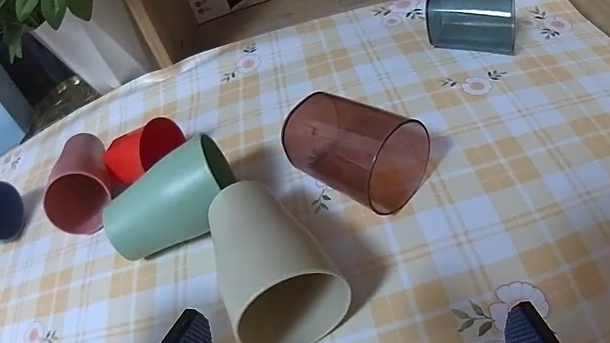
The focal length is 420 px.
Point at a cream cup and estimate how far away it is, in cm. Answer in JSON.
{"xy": [278, 271], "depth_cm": 21.1}
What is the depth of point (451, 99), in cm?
37.7
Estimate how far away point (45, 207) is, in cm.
31.2
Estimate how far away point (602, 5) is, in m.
0.402
